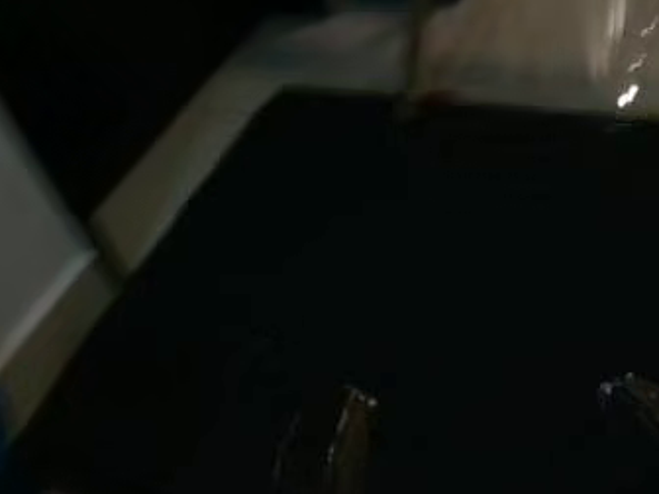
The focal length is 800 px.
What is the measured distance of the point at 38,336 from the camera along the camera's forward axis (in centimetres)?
118.5

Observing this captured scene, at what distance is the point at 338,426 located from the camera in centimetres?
9.1

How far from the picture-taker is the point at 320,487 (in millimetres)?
82

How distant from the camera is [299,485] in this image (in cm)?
8.3

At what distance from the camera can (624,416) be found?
9.5 centimetres
